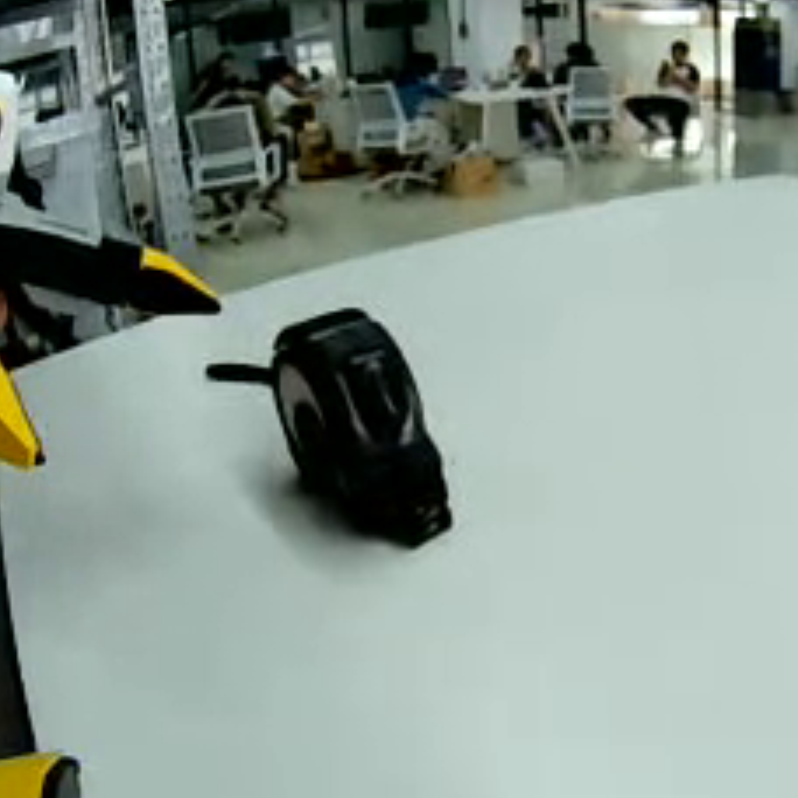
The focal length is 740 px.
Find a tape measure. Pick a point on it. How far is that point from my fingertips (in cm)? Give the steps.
Where the fingertips would meet: at (529, 744), depth: about 12.5 cm
Tape measure: at (358, 414), depth: about 29.8 cm
Ahead = object depth - fingertip depth = 29.8 - 12.5 = 17.3 cm
Right of the fingertips: about -6.4 cm
Down from the fingertips: about -5.8 cm
Distance = sqrt(ahead^2 + right^2 + down^2) = sqrt(17.3^2 + (-6.4)^2 + (-5.8)^2) = 19.3 cm
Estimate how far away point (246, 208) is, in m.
4.493
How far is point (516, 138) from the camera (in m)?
4.976
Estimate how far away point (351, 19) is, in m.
5.225
